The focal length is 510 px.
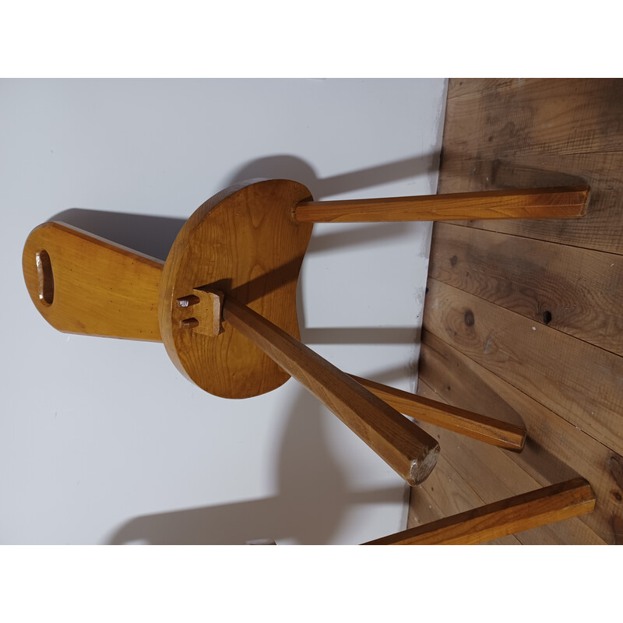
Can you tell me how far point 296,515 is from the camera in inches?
49.5

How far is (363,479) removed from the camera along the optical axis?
1.31 metres

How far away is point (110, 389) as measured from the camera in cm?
104

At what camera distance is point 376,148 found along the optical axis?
105 centimetres

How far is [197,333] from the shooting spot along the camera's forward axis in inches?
29.4

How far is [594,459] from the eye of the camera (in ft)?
2.40

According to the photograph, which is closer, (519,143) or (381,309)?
(519,143)

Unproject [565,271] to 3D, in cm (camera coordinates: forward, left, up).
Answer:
(76, -38, 6)

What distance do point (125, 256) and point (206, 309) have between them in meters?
0.22

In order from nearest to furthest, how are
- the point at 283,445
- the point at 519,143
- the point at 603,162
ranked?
the point at 603,162, the point at 519,143, the point at 283,445

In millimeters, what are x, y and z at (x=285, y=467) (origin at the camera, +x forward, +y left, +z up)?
(1214, 62, -374)

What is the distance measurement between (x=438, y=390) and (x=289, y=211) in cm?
57

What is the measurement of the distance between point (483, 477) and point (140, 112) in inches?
37.8

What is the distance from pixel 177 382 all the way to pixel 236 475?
0.27 m

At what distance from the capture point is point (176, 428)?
111cm

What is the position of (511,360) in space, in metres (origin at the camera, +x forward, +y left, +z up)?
(0.91, -0.36, -0.09)

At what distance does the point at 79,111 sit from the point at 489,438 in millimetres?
904

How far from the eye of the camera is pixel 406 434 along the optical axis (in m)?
0.43

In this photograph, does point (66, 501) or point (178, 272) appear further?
point (66, 501)

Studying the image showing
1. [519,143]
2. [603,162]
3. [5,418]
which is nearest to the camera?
[603,162]

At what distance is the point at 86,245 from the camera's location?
33.9 inches

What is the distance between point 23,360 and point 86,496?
1.10 ft

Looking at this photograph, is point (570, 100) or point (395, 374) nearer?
point (570, 100)
